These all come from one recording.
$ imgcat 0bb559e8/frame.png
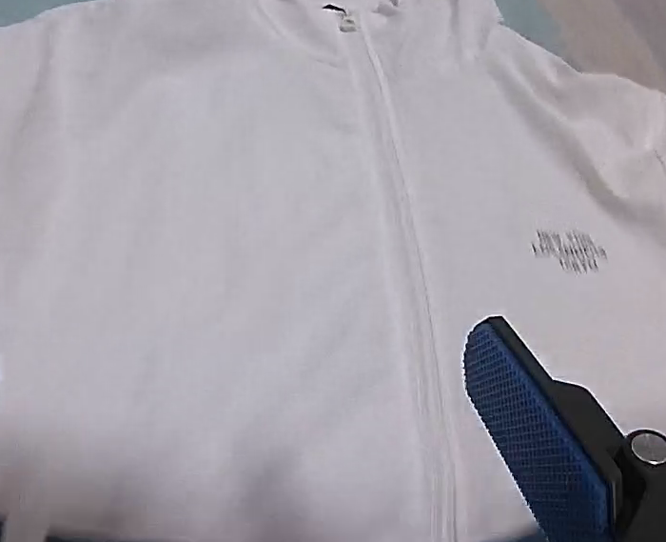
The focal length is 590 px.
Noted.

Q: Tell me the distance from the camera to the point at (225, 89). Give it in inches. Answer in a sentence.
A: It's 14.6 inches away.
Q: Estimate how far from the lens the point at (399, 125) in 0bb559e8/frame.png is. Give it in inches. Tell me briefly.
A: 15.7 inches, roughly.
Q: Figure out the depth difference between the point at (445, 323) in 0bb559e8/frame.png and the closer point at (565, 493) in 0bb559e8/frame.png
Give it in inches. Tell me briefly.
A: Roughly 9.6 inches farther from the camera.
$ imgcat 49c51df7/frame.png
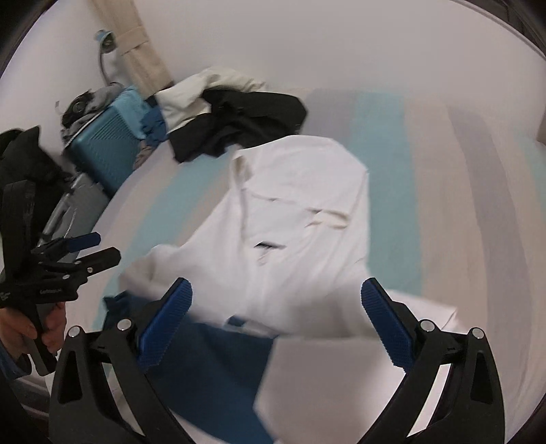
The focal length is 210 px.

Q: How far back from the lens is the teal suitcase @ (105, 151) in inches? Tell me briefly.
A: Close to 21.9 inches.
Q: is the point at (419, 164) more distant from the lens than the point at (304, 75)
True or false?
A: false
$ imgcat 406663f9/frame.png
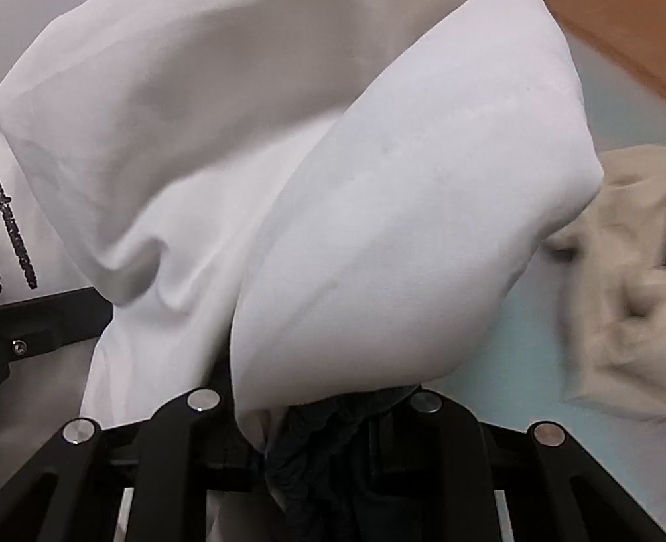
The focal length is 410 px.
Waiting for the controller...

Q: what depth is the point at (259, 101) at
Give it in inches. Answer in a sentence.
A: Its depth is about 4.3 inches.
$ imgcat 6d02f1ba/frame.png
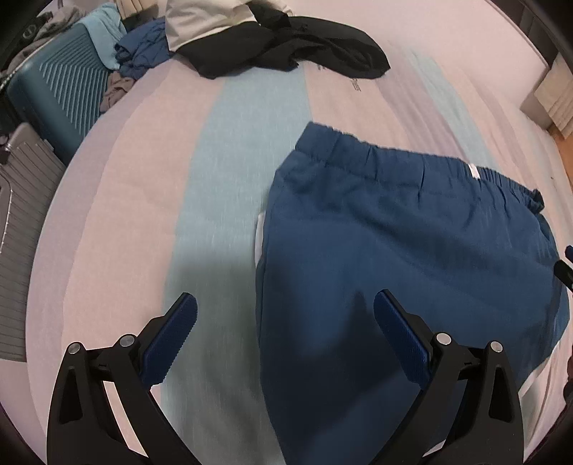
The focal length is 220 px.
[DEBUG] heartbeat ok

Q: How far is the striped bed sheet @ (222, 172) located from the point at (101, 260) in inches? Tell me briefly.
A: About 5.8 inches apart.
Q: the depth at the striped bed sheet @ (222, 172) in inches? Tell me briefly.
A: Somewhere near 7.9 inches.
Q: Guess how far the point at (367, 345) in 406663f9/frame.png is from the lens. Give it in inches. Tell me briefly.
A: About 2.8 inches from the camera.
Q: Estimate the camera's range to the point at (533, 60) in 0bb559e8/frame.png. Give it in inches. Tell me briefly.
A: Around 17.3 inches.
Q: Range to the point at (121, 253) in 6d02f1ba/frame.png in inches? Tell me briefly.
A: Close to 6.2 inches.
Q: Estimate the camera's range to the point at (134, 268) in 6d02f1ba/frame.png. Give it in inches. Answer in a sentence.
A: I'd estimate 6.0 inches.
